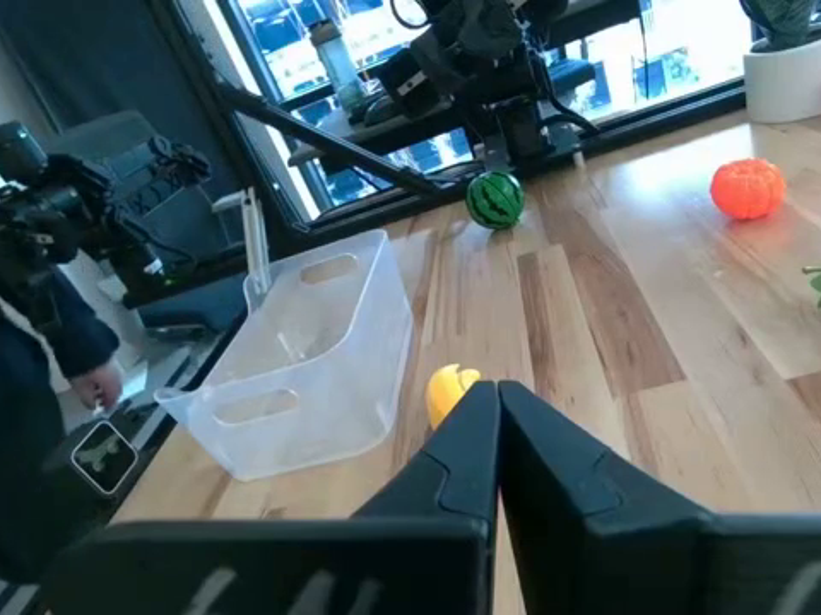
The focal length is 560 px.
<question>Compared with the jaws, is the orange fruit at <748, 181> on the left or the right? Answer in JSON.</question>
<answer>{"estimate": "right"}</answer>
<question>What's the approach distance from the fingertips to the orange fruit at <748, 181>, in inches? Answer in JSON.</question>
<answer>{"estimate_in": 13.4}</answer>
